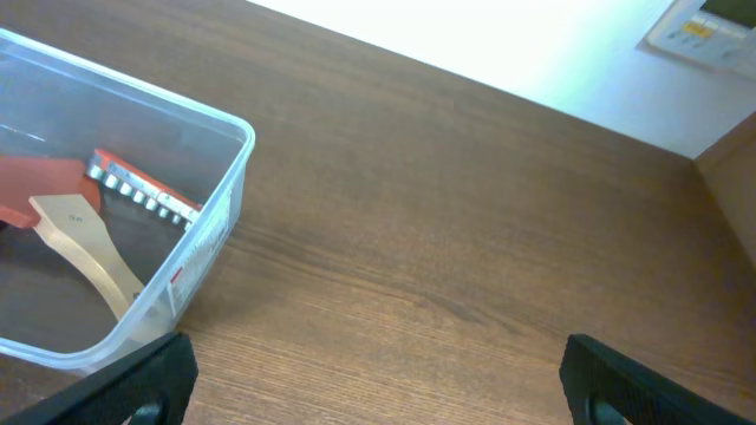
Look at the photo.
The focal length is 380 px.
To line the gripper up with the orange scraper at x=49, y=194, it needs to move two hundred forty-five millimetres left.
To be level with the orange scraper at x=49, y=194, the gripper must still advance one hundred ninety millimetres.
